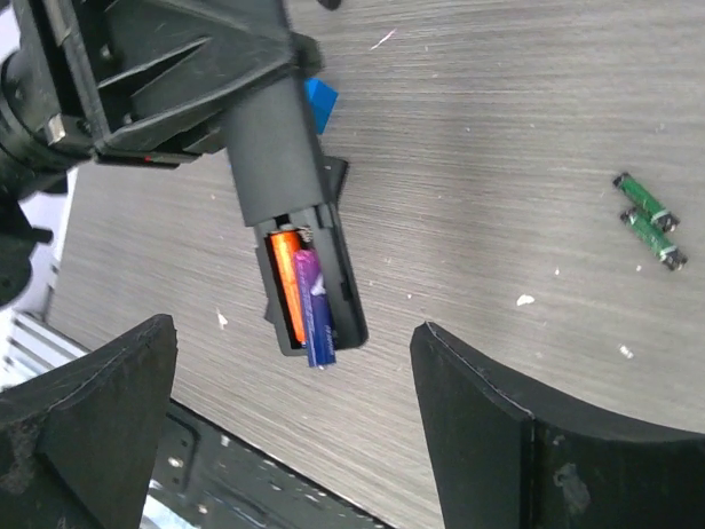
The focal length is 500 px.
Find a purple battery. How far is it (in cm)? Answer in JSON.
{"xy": [318, 323], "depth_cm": 18.2}
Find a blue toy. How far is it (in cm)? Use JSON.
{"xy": [322, 96], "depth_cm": 42.0}
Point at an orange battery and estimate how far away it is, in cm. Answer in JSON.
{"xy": [284, 241], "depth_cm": 19.0}
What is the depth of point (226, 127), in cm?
19.7
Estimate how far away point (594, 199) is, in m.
0.314
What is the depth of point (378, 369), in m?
0.392
